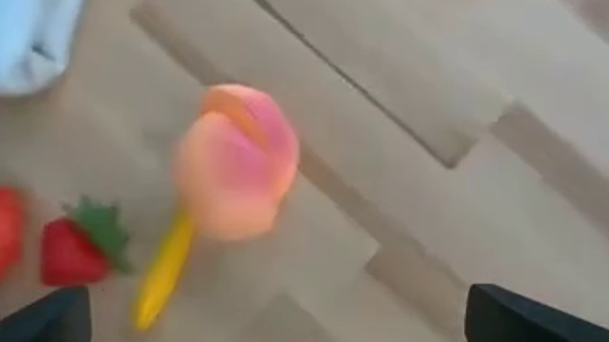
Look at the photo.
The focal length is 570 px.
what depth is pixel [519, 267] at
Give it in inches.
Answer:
About 10.2in
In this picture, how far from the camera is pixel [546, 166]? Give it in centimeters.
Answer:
About 26.4cm
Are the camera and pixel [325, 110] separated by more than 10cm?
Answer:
Yep
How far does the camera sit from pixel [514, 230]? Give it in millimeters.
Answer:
About 261mm
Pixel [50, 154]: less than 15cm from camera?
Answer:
Nope
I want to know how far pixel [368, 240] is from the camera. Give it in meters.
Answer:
About 0.258m
